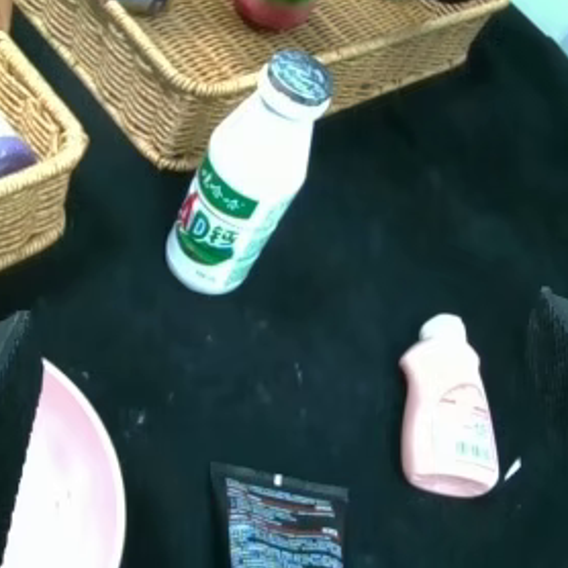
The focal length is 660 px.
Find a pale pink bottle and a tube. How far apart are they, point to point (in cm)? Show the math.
Pale pink bottle: at (450, 448), depth ≈ 35.8 cm
Tube: at (280, 511), depth ≈ 32.3 cm
Offset across the image ≈ 9.8 cm
Depth offset = 35.8 - 32.3 = 3.5 cm
Total distance = √(offset across the image² + depth offset²) = √(9.8² + 3.5²) = 10.4 cm
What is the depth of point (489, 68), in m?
0.637
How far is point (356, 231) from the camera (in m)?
0.459
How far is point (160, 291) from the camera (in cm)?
37.7
